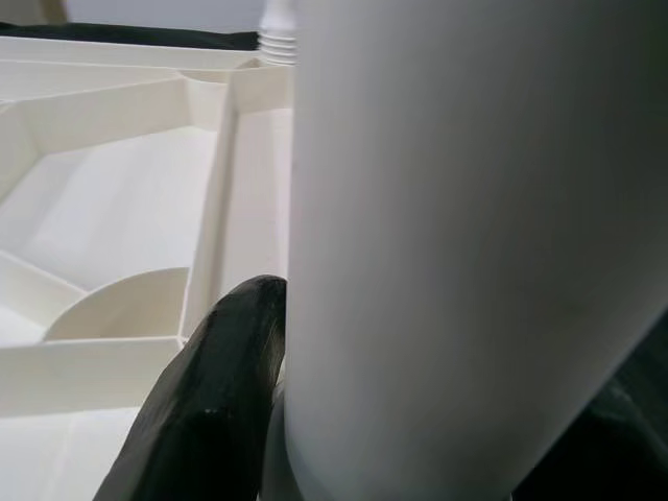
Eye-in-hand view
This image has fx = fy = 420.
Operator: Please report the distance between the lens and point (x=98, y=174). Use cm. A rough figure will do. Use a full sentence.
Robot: The range from the camera to point (x=98, y=174) is 28 cm.
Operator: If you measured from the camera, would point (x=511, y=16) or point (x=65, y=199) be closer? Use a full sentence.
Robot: Depth-wise, of point (x=511, y=16) and point (x=65, y=199), the nearer is point (x=511, y=16).
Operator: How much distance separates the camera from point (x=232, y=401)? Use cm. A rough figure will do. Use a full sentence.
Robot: The distance from the camera to point (x=232, y=401) is 6 cm.
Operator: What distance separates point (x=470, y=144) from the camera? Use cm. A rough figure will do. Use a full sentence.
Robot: Point (x=470, y=144) is at a depth of 4 cm.
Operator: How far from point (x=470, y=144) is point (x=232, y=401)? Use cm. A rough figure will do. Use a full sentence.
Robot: The Euclidean distance from point (x=232, y=401) to point (x=470, y=144) measures 4 cm.
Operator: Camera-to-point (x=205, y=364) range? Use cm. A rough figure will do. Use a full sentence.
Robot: Looking through the camera, point (x=205, y=364) is about 6 cm away.
